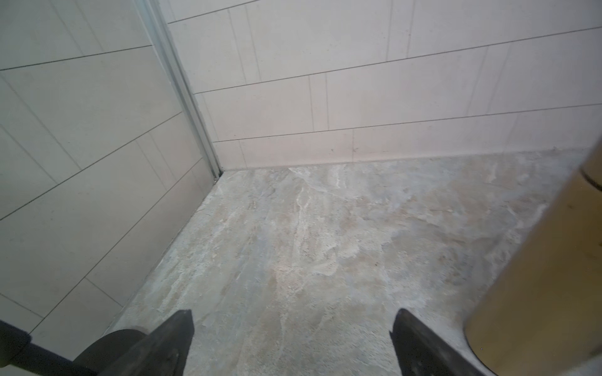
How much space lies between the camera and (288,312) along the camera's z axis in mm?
276

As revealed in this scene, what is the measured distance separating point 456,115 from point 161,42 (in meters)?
0.649

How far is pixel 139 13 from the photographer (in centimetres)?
40.4

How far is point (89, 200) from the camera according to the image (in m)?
0.324

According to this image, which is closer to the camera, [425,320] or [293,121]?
[425,320]

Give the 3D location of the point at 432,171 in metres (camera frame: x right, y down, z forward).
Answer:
(0.296, -0.049, 0.445)

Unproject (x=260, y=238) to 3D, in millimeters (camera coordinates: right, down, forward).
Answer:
(-58, 72, 385)

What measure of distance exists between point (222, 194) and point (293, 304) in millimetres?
324

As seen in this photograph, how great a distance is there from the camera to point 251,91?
51.1cm

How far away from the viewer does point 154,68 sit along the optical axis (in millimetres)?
432

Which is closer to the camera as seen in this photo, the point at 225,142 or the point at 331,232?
the point at 331,232

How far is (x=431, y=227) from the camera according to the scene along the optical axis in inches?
13.29

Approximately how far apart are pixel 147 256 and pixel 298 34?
51.3 centimetres

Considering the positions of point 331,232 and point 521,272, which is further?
point 331,232

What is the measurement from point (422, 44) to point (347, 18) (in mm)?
151

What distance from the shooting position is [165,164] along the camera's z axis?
0.454 metres

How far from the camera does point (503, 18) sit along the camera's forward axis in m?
0.363
